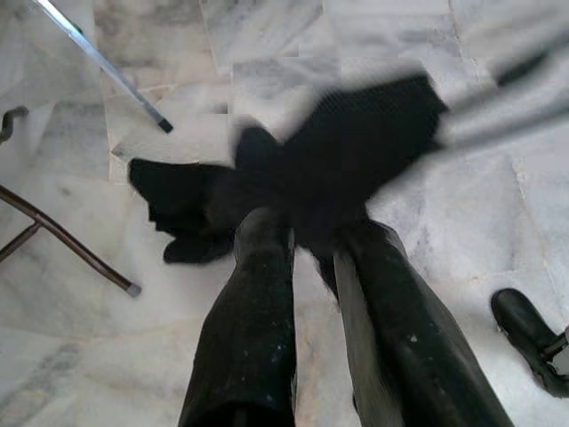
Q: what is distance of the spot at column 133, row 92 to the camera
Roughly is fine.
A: around 79 centimetres
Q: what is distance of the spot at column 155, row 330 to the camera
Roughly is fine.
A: around 75 centimetres
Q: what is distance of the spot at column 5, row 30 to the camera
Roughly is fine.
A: around 101 centimetres
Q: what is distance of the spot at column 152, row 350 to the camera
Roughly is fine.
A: around 74 centimetres
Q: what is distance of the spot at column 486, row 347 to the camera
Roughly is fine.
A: around 63 centimetres
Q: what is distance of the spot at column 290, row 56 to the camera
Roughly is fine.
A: around 88 centimetres
